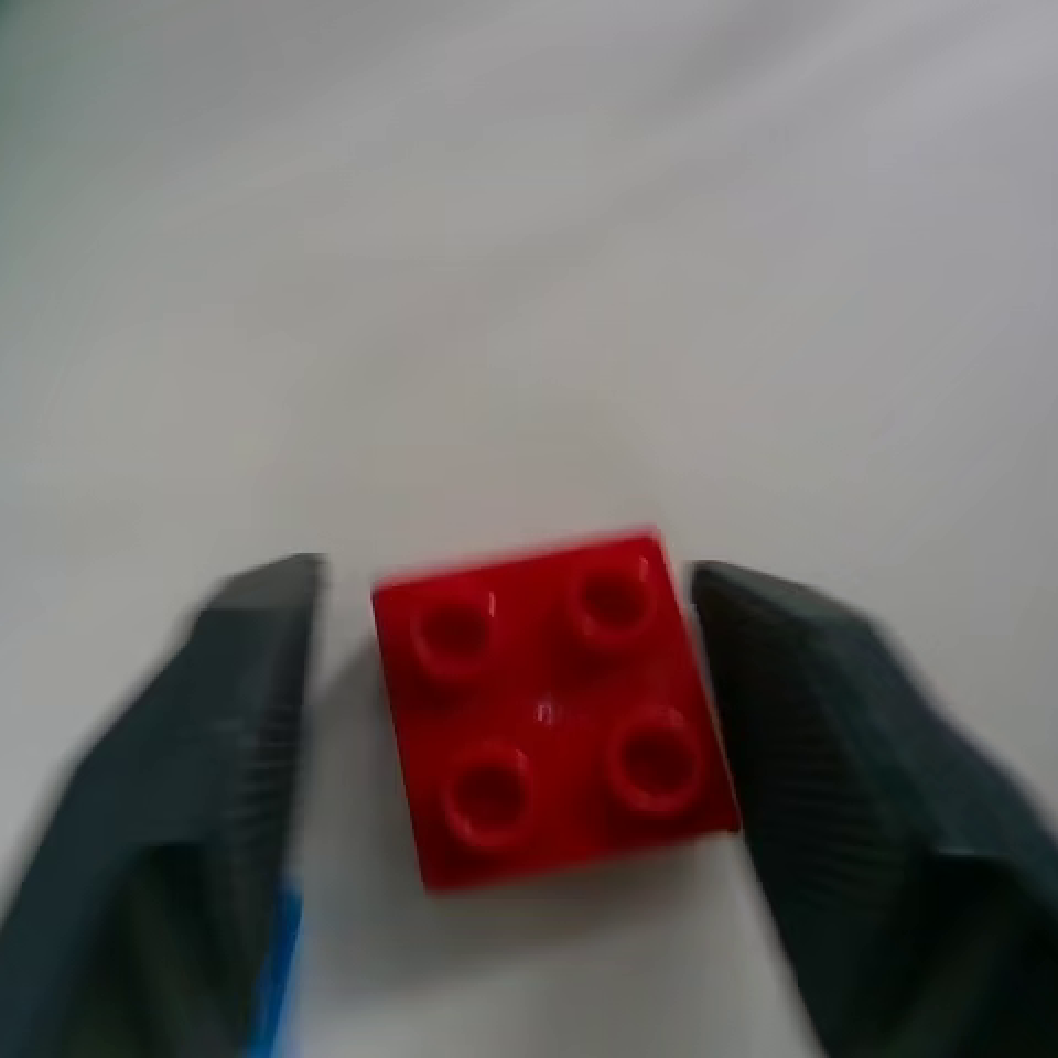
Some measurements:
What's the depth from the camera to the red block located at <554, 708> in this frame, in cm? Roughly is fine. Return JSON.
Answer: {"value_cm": 9}
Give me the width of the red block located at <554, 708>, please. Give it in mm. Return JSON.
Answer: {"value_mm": 33}
